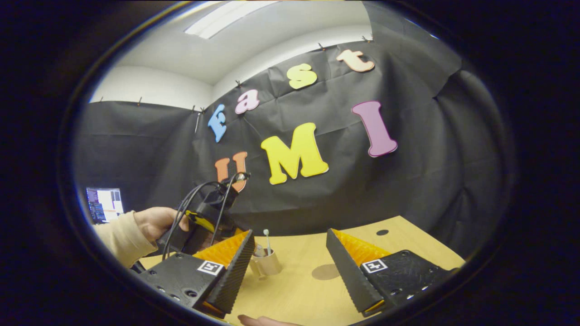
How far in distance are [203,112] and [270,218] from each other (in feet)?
4.782

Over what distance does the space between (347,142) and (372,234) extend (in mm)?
492

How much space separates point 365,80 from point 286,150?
670 mm

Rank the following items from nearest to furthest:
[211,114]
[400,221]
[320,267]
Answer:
1. [320,267]
2. [400,221]
3. [211,114]

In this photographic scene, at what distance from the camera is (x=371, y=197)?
1.980 feet

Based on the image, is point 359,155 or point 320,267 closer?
point 320,267

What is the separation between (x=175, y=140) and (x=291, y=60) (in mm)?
1322

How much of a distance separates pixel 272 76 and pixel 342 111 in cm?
70.0

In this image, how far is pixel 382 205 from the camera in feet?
1.898

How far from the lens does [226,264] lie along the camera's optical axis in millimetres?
71

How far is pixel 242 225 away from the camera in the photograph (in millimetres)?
892

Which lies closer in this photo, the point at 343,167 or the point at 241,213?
the point at 343,167

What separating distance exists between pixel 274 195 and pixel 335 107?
0.657 meters

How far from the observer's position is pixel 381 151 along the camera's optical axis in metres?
0.561

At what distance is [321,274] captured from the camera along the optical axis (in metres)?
0.315

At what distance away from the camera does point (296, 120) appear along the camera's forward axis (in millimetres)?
816

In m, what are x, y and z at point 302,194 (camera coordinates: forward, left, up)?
(0.753, -0.058, -0.164)

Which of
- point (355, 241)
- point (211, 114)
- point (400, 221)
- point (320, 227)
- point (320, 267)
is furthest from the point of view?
point (211, 114)

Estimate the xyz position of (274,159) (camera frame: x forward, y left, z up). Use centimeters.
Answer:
(85.7, 10.2, 5.1)

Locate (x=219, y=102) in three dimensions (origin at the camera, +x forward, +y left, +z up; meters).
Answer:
(1.215, 0.735, 0.738)

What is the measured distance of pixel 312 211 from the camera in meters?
0.727

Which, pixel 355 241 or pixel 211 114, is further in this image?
pixel 211 114

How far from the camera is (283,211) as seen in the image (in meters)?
0.788
